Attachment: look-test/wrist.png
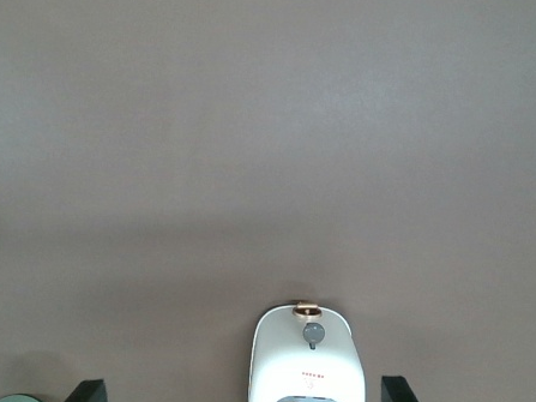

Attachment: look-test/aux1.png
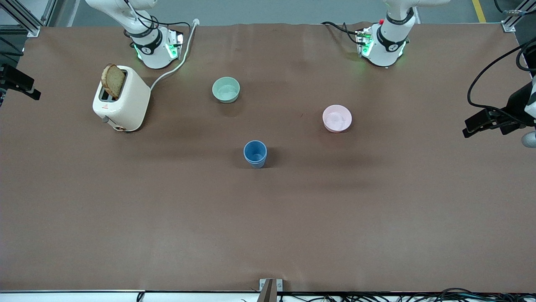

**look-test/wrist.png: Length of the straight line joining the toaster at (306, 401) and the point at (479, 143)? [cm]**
40.0 cm.

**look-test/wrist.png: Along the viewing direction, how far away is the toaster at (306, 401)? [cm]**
50.5 cm.

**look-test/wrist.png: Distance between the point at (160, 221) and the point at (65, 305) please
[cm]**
19.1 cm.

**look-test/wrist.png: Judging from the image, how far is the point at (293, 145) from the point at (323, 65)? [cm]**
11.2 cm.

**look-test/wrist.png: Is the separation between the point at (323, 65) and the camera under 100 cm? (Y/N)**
Y.

